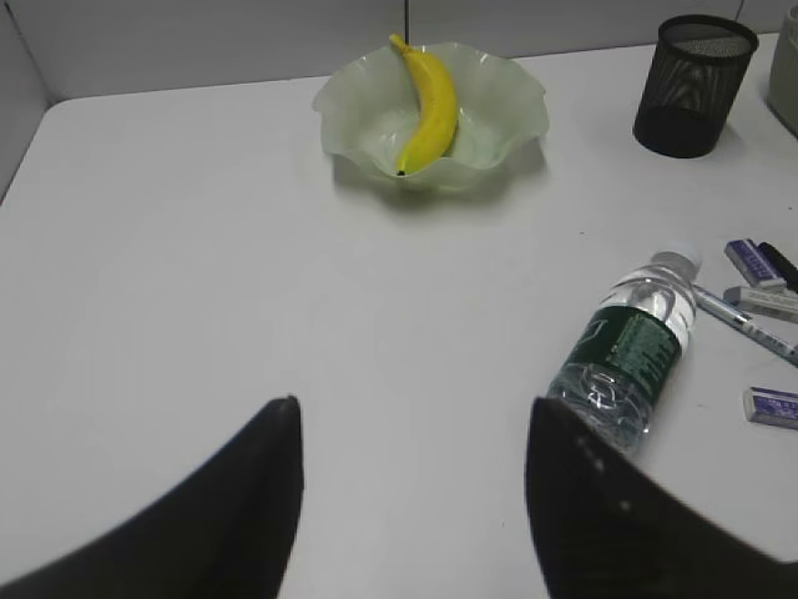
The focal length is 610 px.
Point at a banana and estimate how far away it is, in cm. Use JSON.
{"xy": [430, 140], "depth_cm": 55.7}
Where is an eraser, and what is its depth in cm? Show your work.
Position in the image: (743, 252)
Endpoints: (732, 240), (773, 289)
Size in pixels = sqrt((773 - 732)^2 + (289 - 240)^2) = 64 px
True size ≈ 5.0 cm
Distance from the camera = focal length * true size / size in pixels = 610 * 5.0 / 64 = 47.7 cm
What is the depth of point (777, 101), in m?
0.619
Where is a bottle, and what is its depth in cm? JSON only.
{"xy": [611, 379], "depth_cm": 35.3}
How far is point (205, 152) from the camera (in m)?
0.605
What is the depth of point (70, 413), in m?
0.405
